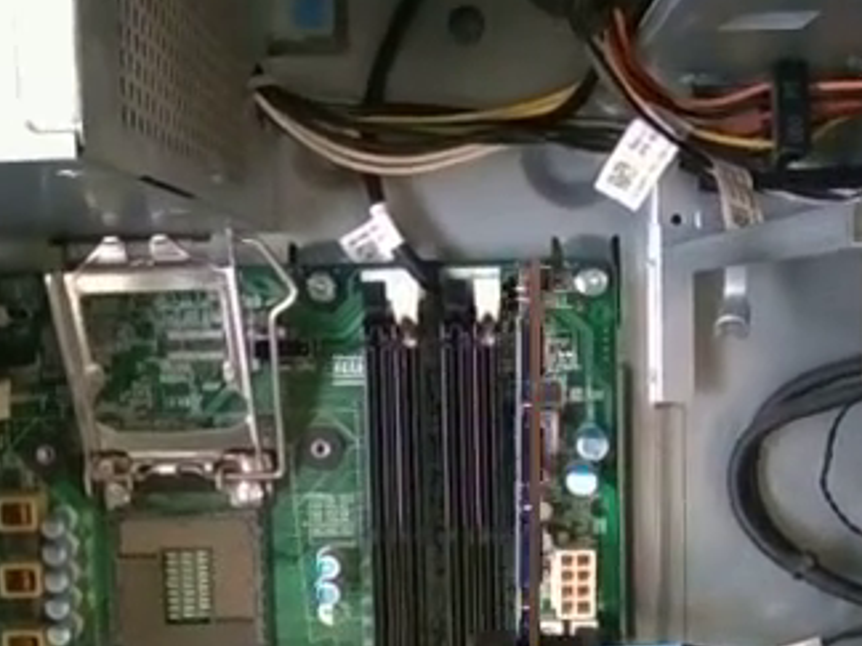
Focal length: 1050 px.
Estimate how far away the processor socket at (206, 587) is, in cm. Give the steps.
Physical size ≈ 3.9 cm
Edges: (115, 587), (262, 587)
Apparent size = 262 - 115 = 147 px
Distance from the camera = focal length · physical size / apparent size = 1050 · 3.9 / 147 = 27.9 cm
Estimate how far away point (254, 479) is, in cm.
28.2
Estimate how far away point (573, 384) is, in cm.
28.2
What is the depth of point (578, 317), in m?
0.28
